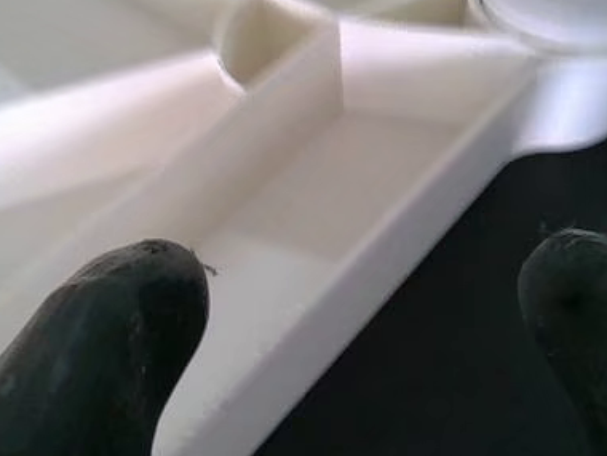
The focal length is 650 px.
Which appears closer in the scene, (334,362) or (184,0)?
(334,362)

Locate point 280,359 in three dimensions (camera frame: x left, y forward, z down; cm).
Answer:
(0.5, 15.3, 3.1)

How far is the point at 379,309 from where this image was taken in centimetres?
17.7

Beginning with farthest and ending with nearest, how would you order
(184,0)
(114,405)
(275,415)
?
1. (184,0)
2. (275,415)
3. (114,405)

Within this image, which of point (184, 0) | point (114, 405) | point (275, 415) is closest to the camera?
point (114, 405)

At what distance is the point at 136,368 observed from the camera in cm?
7.3

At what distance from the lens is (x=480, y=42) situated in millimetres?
182

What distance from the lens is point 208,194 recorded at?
18.2 centimetres

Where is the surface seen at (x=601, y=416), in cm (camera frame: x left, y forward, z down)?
(-3.7, 8.0, 2.4)

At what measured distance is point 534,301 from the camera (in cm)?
9.6

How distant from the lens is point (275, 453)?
0.16 m

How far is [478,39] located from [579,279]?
0.12 m

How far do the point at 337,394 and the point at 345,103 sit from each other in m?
0.09

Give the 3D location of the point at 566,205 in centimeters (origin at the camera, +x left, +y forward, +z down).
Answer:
(-7.7, 19.0, -0.7)

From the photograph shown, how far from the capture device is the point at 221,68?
0.678ft

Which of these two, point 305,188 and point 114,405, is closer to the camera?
point 114,405

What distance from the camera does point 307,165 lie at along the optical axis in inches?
7.55

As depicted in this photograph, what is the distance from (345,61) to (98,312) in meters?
0.14

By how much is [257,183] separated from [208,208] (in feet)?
0.05

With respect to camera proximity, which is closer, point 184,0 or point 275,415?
point 275,415

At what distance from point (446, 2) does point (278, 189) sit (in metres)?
0.08

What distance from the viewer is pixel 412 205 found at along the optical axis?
0.541 ft

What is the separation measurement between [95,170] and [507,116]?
0.407 feet
